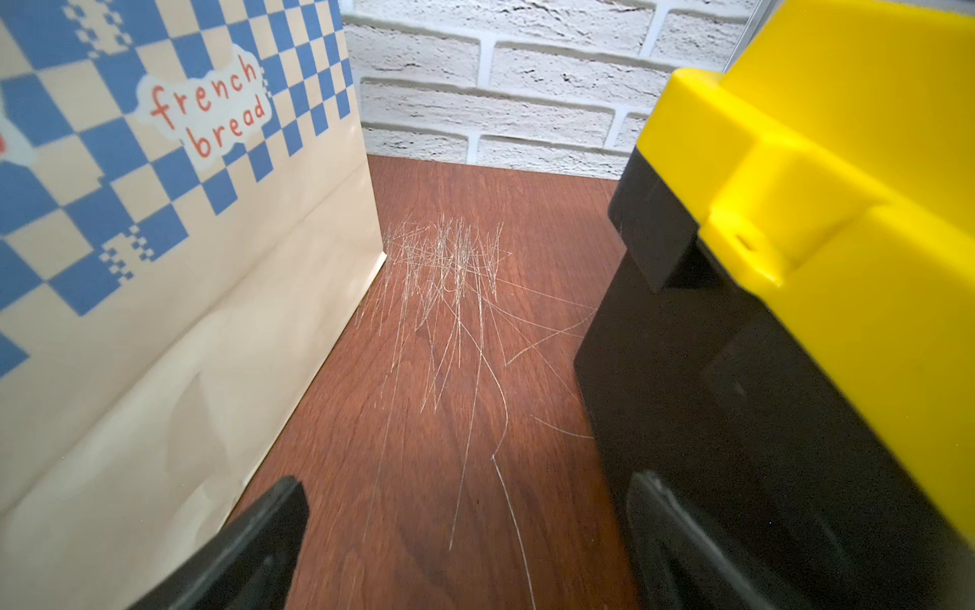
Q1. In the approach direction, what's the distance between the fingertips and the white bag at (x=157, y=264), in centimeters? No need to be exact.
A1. 4 centimeters

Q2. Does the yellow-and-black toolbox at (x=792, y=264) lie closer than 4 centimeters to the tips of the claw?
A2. no

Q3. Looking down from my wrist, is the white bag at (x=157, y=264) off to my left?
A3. yes

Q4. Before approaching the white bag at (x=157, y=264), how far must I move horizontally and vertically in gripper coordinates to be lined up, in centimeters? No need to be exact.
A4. left: 10 centimeters, then up: 5 centimeters

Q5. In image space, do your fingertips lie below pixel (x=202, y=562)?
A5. no

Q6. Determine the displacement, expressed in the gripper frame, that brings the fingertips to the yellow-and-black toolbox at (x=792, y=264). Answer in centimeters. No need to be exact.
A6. right: 7 centimeters, then up: 6 centimeters, then forward: 1 centimeter

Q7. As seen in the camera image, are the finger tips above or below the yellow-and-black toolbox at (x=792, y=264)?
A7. below

